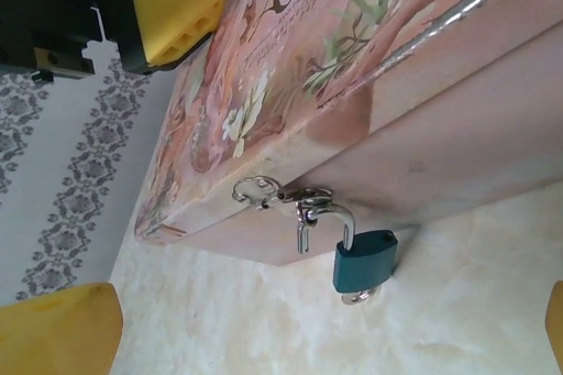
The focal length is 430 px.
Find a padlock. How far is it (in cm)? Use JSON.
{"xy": [365, 265], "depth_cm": 17.0}
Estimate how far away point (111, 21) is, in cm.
23.8
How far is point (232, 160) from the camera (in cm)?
14.9
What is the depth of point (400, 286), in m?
0.18
